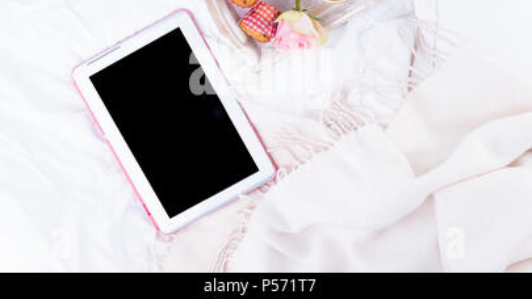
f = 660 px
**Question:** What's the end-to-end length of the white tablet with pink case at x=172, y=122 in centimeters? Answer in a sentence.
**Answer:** Physically, the white tablet with pink case at x=172, y=122 is about 25.0 centimetres in length.

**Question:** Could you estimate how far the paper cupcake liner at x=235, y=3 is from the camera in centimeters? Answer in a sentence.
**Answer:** Seen from the camera, the paper cupcake liner at x=235, y=3 lies at a depth of 85.9 centimetres.

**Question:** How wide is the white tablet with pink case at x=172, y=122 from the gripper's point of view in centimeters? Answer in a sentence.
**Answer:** The white tablet with pink case at x=172, y=122 measures 17.4 centimetres across.

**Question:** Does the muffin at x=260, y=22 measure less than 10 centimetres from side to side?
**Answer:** yep

